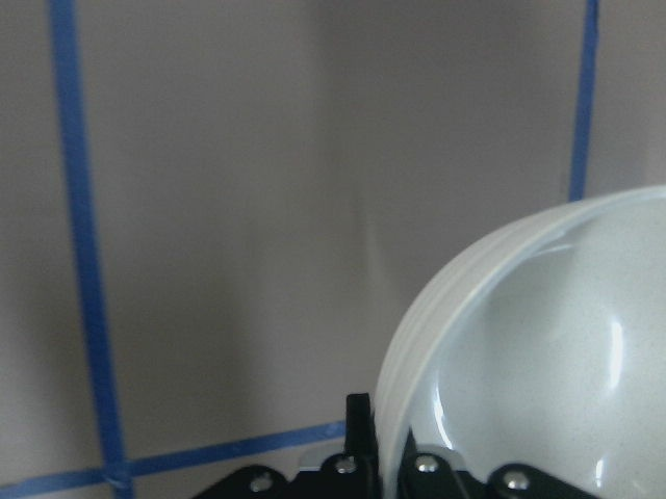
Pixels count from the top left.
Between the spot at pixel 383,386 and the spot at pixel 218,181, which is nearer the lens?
The spot at pixel 383,386
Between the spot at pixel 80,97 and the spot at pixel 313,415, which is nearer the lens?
The spot at pixel 80,97
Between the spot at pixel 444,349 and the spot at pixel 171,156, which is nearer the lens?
The spot at pixel 444,349
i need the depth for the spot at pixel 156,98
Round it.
20 centimeters
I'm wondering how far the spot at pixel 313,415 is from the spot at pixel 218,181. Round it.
13 centimeters
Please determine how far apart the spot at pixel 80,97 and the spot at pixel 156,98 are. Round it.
3 centimeters
